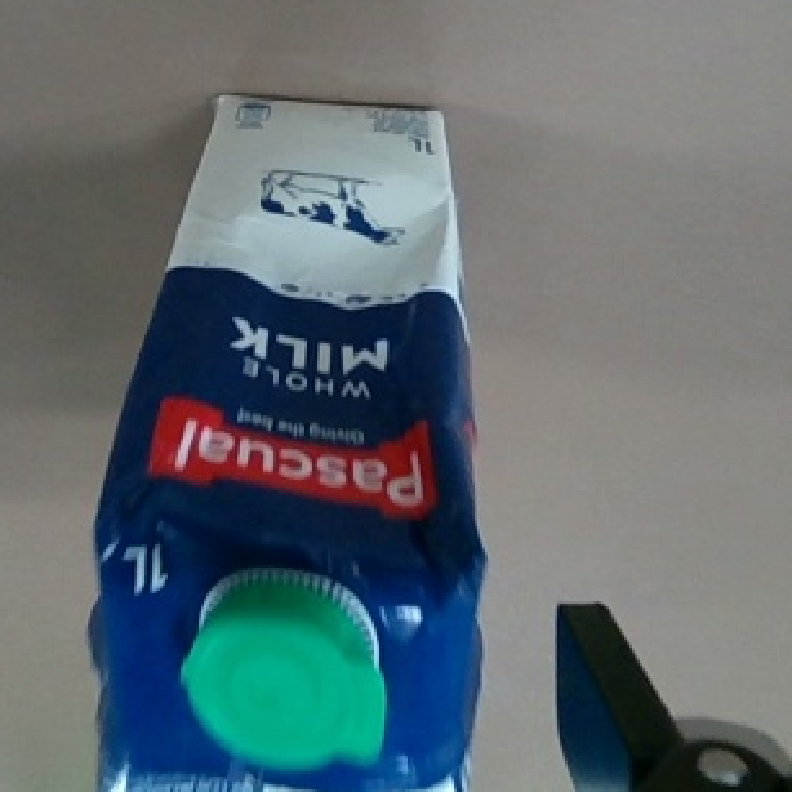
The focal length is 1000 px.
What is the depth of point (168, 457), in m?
0.177
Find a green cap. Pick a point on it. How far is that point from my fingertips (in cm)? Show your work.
Where the fingertips would meet: at (263, 623), depth ≈ 16.4 cm
Green cap: at (279, 674), depth ≈ 16.1 cm
Ahead = object depth - fingertip depth = 16.1 - 16.4 = -0.3 cm
Right of the fingertips ≈ 0.3 cm
Down from the fingertips ≈ 0.7 cm
Total distance = √(ahead² + right² + down²) = √((-0.3)² + 0.3² + 0.7²) = 0.8 cm
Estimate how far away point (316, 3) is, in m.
0.311
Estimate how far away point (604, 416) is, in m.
0.385
